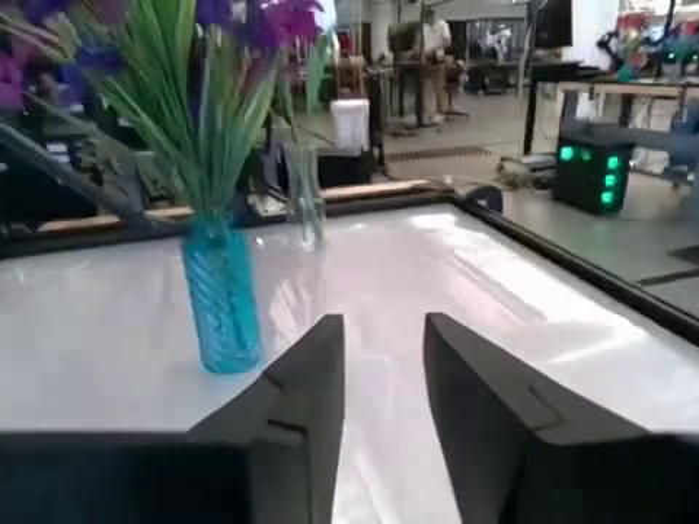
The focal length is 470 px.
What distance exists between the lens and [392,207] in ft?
2.691

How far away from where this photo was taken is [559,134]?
3.512 m

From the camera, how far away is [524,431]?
2.45 inches

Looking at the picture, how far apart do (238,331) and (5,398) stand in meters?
0.195

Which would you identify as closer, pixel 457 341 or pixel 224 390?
pixel 457 341

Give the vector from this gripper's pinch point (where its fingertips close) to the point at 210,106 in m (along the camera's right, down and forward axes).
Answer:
(-0.104, -0.126, 0.214)

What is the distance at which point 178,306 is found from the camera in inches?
20.20

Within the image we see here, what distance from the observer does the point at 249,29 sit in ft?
1.012

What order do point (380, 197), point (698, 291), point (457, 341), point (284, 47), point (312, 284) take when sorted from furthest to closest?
point (698, 291) → point (380, 197) → point (312, 284) → point (284, 47) → point (457, 341)

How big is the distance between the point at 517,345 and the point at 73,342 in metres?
0.422

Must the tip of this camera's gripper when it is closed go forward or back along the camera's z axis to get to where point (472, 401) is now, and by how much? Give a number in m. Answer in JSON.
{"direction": "back", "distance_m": 0.030}

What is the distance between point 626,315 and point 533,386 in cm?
48.2

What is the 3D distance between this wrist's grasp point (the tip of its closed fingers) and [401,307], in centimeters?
39.4

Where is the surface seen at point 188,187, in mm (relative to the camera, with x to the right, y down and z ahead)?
(-120, -56, 346)

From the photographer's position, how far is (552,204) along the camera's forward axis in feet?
11.429

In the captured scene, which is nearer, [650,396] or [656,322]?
[650,396]

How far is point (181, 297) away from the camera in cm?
53.1

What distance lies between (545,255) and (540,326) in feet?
0.594

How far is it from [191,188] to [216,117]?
0.056 metres

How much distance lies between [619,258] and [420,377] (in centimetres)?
261.5

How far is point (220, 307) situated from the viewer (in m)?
0.385

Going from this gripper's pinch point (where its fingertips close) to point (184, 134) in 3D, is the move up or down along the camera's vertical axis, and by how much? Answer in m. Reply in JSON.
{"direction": "up", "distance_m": 0.107}

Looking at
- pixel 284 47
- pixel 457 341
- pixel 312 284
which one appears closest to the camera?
pixel 457 341

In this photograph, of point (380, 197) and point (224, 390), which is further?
point (380, 197)

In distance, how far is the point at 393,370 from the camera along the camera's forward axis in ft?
1.321

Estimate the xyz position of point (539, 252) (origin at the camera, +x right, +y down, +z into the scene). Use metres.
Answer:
(0.248, -0.013, 0.622)

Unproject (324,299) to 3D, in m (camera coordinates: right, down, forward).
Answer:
(-0.028, 0.041, 0.520)
